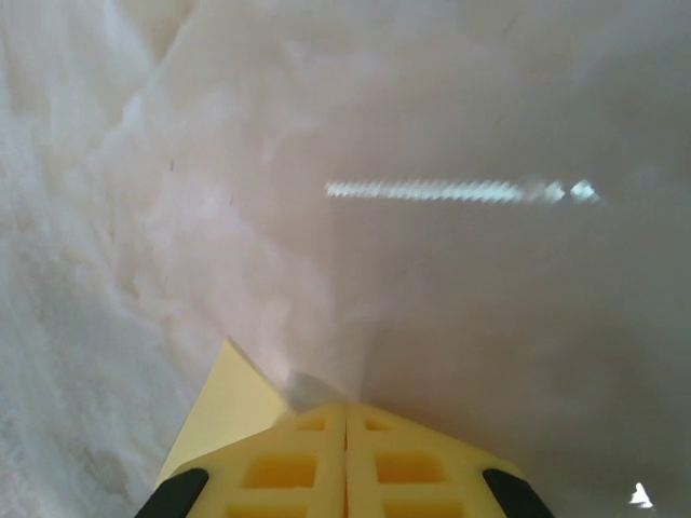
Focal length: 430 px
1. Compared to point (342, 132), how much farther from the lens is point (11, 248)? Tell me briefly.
Behind point (342, 132), at a greater camera distance, sits point (11, 248), by 10.6 centimetres.
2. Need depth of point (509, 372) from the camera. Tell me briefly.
Measured from the camera, point (509, 372) is 7.5 centimetres away.
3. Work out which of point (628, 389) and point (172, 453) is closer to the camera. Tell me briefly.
Comparing point (628, 389) with point (172, 453), the nearer to the camera is point (628, 389).
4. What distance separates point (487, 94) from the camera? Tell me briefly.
The distance from the camera to point (487, 94) is 6.6 centimetres.
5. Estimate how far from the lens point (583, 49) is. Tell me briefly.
Point (583, 49) has a depth from the camera of 5.8 centimetres.
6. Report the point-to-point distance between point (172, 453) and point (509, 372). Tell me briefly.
The straight-line distance between point (172, 453) and point (509, 372) is 13.1 centimetres.
